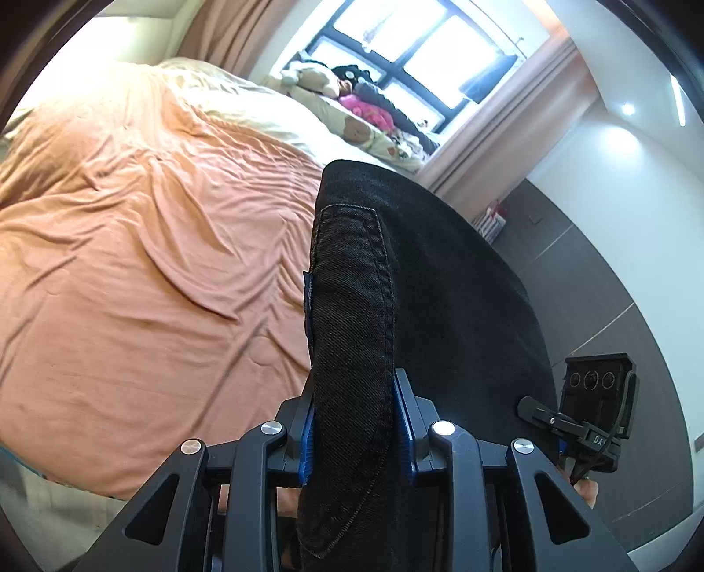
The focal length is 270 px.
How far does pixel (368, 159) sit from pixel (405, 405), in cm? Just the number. 151.0
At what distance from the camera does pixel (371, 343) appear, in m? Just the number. 0.106
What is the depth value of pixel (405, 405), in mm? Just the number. 92
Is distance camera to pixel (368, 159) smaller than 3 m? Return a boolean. true
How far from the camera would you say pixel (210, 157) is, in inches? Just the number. 23.2
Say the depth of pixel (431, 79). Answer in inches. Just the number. 67.7
